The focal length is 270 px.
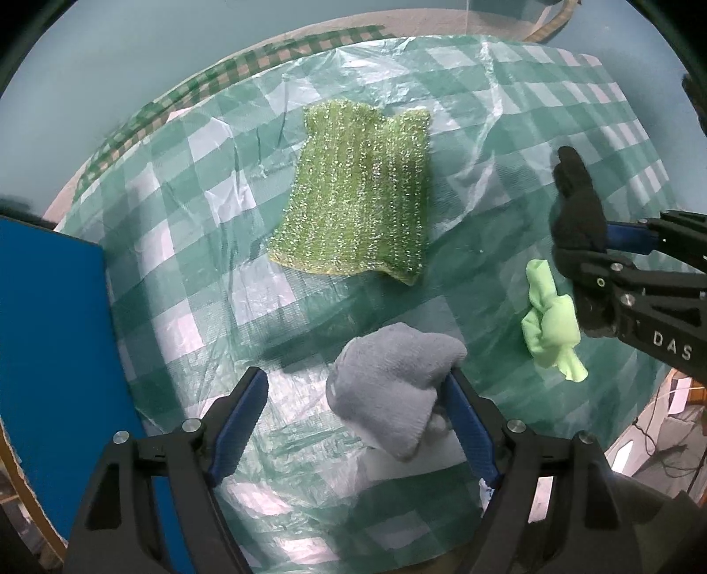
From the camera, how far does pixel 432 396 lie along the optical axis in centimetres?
9.6

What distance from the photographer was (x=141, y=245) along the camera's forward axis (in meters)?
0.140

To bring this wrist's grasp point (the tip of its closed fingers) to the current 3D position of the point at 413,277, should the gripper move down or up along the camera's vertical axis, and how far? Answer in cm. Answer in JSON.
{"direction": "up", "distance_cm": 4.4}

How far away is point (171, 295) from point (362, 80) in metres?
0.188

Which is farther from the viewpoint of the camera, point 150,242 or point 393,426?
point 150,242

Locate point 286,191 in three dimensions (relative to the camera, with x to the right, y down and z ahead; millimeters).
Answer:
(-36, -58, 139)

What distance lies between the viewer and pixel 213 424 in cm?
7.0

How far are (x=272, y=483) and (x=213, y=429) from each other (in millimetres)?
92

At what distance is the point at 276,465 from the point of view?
12.9cm

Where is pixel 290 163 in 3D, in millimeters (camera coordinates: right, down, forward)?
(-35, -77, 140)

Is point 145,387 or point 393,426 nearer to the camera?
point 393,426

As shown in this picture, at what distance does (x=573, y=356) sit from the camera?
107mm

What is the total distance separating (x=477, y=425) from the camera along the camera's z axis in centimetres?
7.1

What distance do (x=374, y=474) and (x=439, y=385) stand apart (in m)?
0.060

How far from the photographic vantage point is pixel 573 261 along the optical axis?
111 millimetres

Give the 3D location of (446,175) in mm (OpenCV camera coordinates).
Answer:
(54, -69, 136)

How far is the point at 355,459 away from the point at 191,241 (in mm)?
156

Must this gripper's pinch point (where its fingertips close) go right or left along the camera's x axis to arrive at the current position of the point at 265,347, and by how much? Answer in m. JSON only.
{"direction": "left", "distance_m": 0.045}

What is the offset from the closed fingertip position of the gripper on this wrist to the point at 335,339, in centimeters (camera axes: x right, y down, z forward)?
(-0.8, -1.4, 0.2)

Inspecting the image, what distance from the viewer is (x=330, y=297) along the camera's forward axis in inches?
5.29

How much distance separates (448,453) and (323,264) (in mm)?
115

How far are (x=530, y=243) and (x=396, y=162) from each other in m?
0.090

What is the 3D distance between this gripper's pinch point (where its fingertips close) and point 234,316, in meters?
0.067

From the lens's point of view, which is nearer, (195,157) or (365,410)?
(365,410)

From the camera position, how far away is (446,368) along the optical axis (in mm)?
101
